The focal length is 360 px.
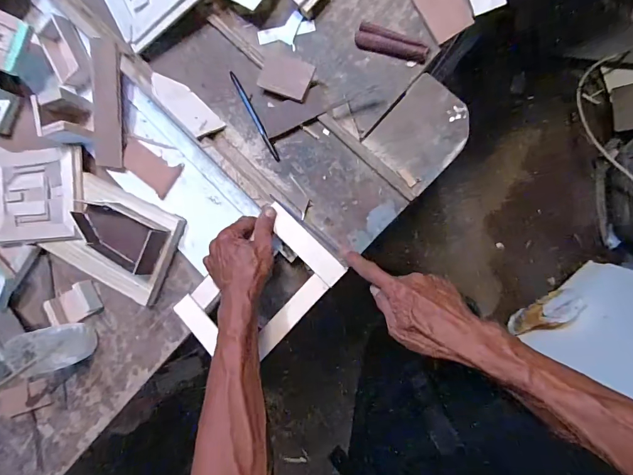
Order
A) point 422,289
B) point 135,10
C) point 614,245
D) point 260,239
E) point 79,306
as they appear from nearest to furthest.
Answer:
point 422,289 → point 260,239 → point 135,10 → point 79,306 → point 614,245

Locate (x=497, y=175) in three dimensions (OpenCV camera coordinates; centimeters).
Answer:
(57.3, -19.6, 113.8)

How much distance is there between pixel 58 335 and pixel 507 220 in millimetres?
1168

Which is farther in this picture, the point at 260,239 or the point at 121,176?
the point at 121,176

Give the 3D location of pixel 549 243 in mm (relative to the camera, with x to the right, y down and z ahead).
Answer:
(709, 18, 1095)

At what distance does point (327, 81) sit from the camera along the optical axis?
20.34 inches

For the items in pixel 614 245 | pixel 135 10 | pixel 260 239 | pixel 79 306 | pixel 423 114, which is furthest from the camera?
pixel 614 245

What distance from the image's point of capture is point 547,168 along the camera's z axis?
108.4 centimetres

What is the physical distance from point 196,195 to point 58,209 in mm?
227

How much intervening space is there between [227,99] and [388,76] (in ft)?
0.769

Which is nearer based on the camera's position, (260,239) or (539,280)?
(260,239)

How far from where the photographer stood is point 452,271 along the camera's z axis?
3.888 ft

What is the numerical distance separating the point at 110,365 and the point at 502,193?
1.125 m

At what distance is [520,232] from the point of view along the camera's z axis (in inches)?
44.25

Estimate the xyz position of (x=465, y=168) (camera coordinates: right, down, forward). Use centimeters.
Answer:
(48.2, -22.2, 116.4)

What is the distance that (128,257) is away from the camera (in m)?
0.550

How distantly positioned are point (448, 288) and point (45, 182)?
2.053 feet

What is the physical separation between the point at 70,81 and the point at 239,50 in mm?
290

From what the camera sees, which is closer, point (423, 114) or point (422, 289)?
point (422, 289)

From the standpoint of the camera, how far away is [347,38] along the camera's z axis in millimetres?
511

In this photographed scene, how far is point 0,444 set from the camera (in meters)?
0.630

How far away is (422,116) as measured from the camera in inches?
19.22

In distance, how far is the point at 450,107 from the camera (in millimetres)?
481
